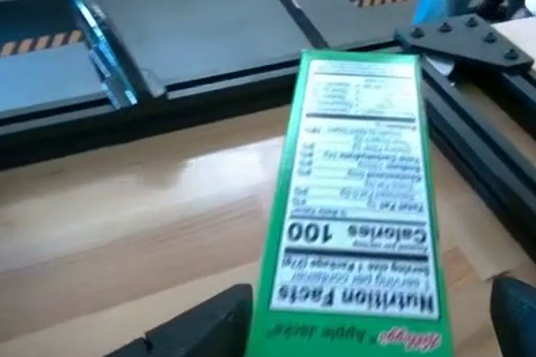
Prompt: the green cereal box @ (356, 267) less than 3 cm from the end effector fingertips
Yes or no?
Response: Yes

